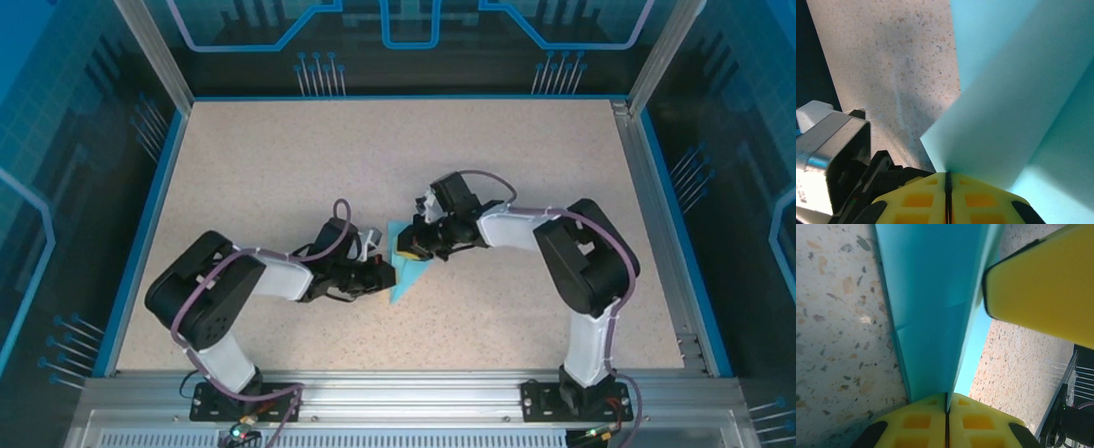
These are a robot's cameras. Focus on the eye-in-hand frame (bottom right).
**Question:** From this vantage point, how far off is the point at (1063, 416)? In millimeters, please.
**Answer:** 365 mm

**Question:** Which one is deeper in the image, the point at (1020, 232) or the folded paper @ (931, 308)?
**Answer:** the point at (1020, 232)

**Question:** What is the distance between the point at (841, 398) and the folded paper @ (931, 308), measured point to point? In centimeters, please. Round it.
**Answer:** 5 cm

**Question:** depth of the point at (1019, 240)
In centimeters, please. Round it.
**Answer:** 15 cm

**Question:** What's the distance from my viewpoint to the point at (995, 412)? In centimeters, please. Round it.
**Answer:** 7 cm

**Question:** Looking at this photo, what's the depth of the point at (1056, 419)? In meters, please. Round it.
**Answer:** 0.36 m

